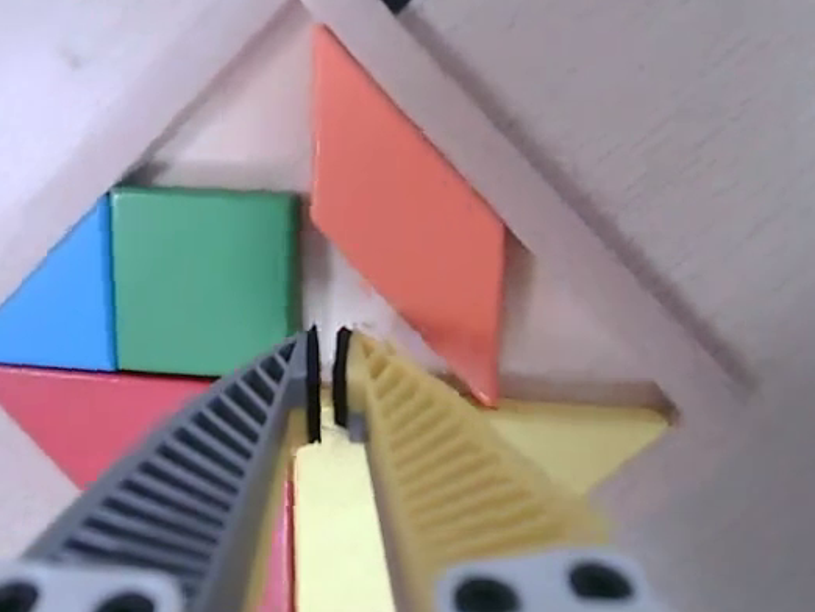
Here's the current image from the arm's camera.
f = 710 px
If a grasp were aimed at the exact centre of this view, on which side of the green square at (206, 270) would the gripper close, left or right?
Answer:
right
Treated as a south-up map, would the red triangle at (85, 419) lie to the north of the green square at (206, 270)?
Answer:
yes
